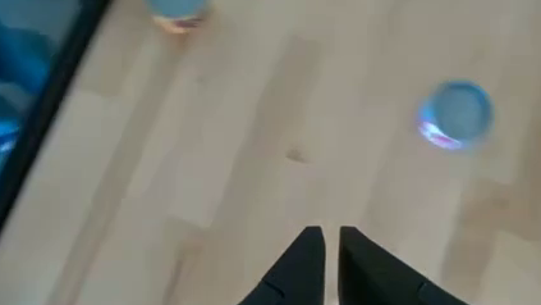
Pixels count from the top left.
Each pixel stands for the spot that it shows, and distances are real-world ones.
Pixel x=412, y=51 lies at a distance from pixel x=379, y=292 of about 43.5 cm.
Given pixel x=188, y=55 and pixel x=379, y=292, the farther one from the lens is pixel x=188, y=55.
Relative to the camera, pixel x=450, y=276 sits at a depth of 40.6 cm.
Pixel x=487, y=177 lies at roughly 43.1 cm from the camera.
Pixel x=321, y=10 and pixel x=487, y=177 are 25.6 cm apart.
